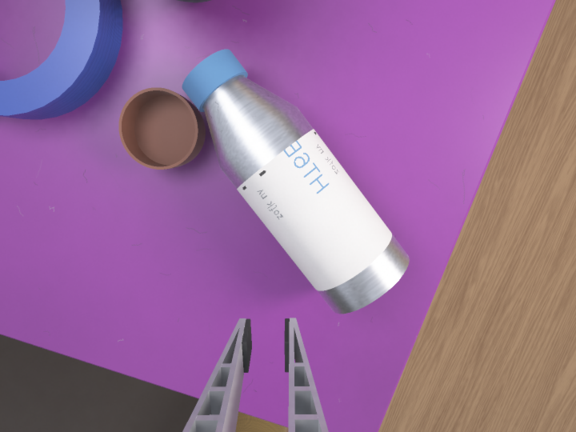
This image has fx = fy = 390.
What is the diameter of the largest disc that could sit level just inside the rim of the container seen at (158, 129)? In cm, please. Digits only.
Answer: 3.9
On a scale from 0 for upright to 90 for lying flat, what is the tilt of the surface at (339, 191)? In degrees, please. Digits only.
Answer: 49
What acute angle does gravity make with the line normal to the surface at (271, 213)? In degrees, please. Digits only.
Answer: 39
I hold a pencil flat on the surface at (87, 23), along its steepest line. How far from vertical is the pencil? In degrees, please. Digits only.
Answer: 90
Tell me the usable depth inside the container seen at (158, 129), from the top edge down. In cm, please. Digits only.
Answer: 1.4
